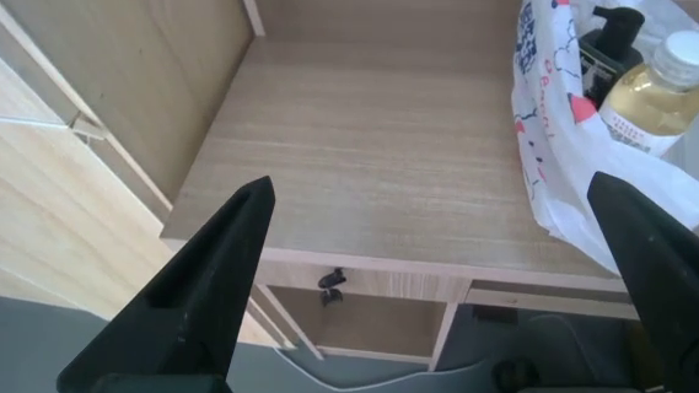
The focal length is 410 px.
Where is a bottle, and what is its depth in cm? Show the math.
Location: (655, 101)
Endpoints: (641, 65), (694, 118)
Size in the image = sqrt((694 - 641)**2 + (118 - 65)**2) = 75 px
Actual size ~ 5.5 cm
Depth = focal length * actual size / size in the image = 410 * 5.5 / 75 = 30.1 cm
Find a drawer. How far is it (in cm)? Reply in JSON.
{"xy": [420, 286], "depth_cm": 47.3}
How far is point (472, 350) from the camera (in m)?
1.004
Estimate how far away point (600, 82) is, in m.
0.406
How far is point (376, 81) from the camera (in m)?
0.514
